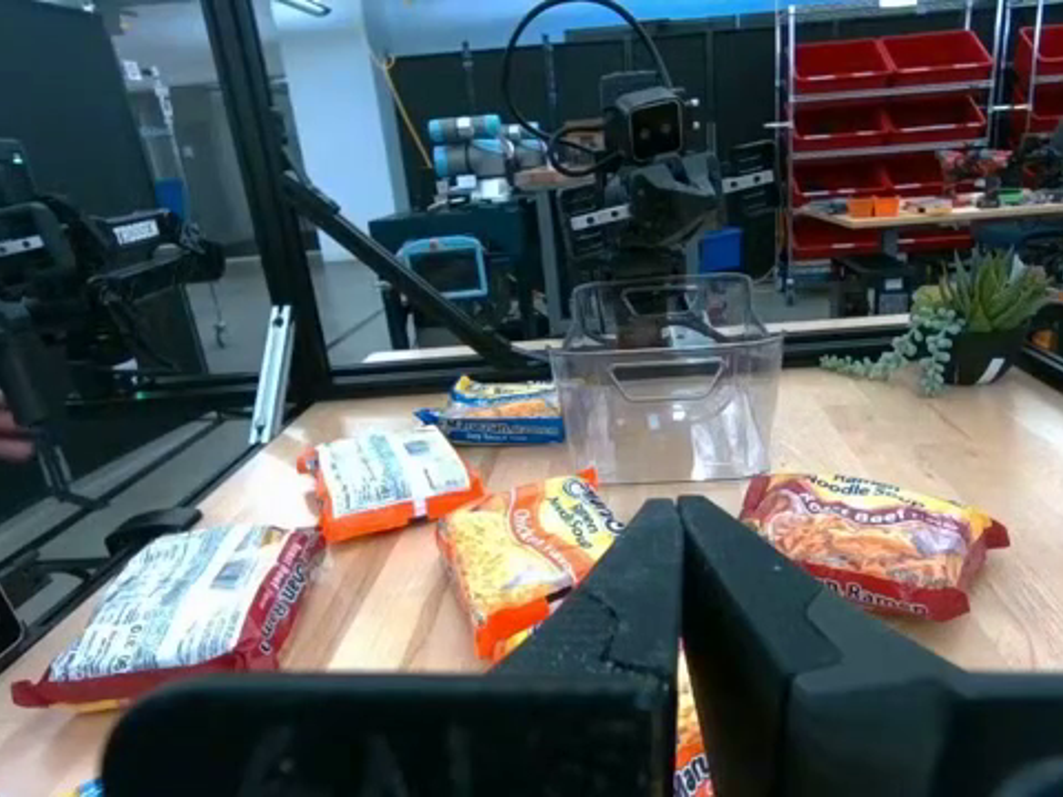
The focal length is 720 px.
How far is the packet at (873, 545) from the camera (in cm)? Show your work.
Real size ~ 12.1 cm
Opposite edges: (742, 509), (975, 573)
Size in the image = sqrt((975 - 742)**2 + (573 - 509)**2) = 242 px
Distance = focal length * real size / size in the image = 720 * 12.1 / 242 = 36.0 cm
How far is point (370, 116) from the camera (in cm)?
449.6
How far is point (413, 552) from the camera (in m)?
0.461
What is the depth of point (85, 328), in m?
0.729
